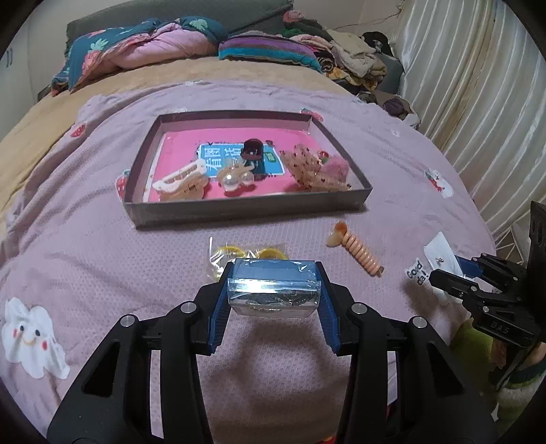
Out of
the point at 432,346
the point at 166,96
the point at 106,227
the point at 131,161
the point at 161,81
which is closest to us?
the point at 432,346

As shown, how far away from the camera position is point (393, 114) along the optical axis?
1285mm

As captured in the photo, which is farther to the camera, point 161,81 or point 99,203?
point 161,81

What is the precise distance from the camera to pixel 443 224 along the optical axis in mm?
304

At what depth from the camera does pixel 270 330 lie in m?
0.165

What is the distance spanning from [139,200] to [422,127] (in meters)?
1.950

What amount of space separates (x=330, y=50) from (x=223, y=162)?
5.654ft

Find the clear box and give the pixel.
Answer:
[273, 289]

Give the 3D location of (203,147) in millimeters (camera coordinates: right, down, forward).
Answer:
(-112, -114, 313)

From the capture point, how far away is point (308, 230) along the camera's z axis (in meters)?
0.242

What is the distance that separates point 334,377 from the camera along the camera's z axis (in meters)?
0.142

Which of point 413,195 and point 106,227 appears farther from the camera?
point 413,195

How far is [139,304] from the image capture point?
0.153 metres

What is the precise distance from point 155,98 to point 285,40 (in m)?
0.984

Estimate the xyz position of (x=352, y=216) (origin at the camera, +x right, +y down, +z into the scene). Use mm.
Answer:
(108, -2, 270)

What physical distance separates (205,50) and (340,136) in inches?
42.93

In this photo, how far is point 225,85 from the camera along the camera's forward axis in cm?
51.6

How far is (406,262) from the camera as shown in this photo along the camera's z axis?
23.6 centimetres

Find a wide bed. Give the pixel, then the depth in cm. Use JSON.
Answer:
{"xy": [102, 259], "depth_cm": 16.5}
